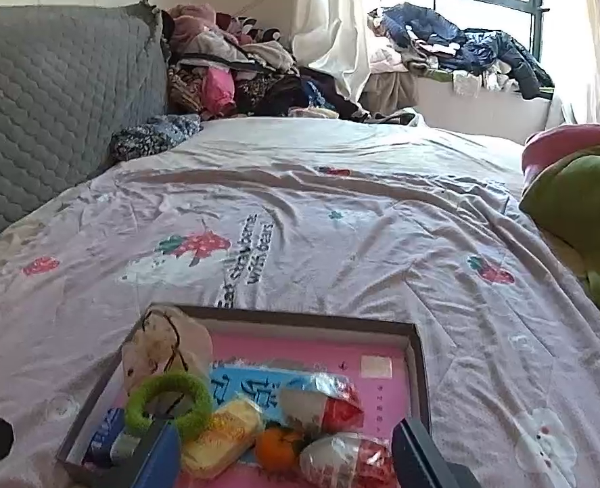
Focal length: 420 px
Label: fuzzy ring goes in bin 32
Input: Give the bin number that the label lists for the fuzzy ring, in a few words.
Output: Bin 32
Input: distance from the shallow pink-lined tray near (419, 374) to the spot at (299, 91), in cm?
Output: 174.5 centimeters.
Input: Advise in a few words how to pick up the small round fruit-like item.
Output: Grip its sides gently
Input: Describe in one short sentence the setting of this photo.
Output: It is a bedroom, with the camera looking across a bed.
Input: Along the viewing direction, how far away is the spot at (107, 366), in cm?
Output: 36.8 centimeters.
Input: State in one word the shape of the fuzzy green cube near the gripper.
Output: Ring
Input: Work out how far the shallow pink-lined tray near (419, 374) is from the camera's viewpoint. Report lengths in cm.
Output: 36.6 centimeters.
